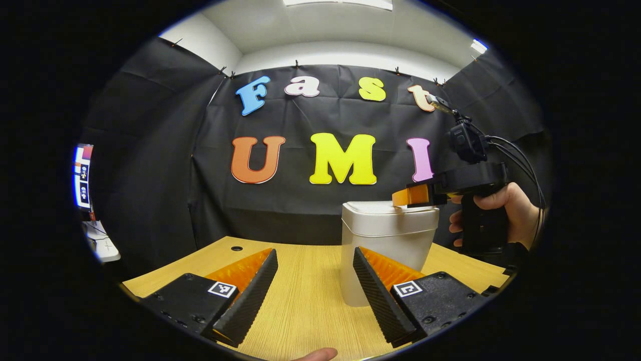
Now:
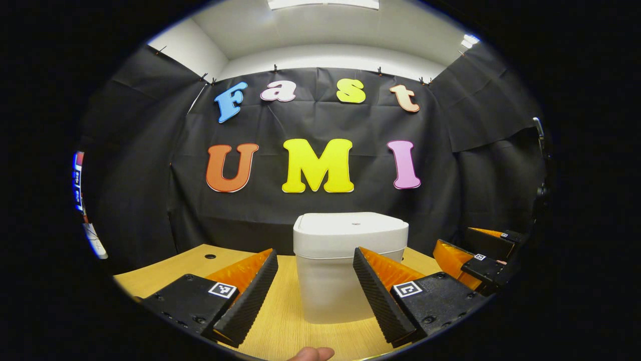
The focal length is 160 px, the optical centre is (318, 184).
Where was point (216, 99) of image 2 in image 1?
[238, 92]
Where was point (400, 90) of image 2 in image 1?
[417, 90]
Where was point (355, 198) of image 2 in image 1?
[377, 190]
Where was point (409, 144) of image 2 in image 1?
[426, 142]
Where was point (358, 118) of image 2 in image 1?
[380, 115]
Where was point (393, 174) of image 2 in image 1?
[411, 168]
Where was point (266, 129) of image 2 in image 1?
[291, 123]
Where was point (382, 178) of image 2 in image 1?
[401, 172]
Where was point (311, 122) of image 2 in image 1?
[336, 117]
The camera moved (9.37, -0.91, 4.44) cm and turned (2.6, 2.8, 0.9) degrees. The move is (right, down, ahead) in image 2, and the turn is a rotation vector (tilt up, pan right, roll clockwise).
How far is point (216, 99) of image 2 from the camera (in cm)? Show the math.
Same point in image 1: (238, 92)
Lens distortion: too large to triangulate
Depth ≈ 77.7 cm
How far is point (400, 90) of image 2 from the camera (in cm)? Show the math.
Same point in image 1: (417, 90)
Lens distortion: too large to triangulate
Depth ≈ 82.3 cm
